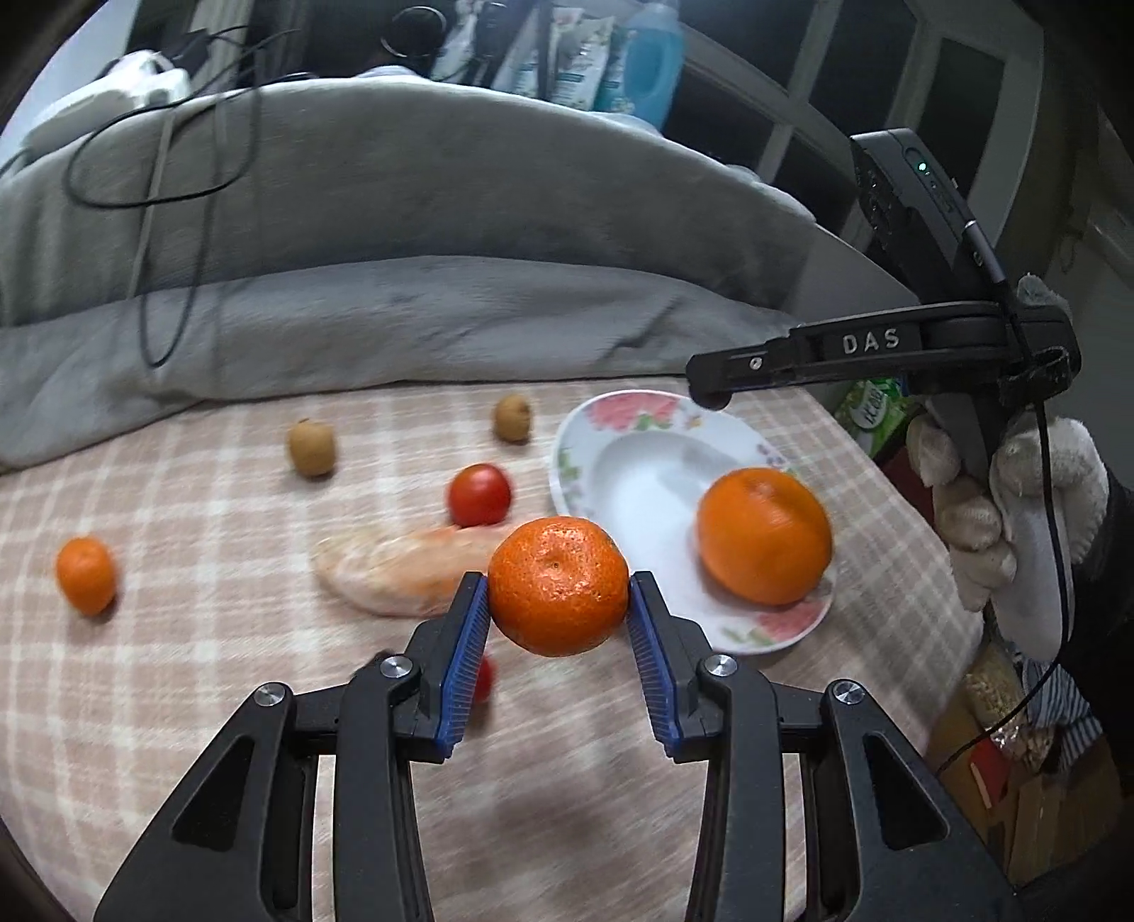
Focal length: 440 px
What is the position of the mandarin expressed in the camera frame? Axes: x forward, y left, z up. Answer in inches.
[4.3, 0.0, -1.1]
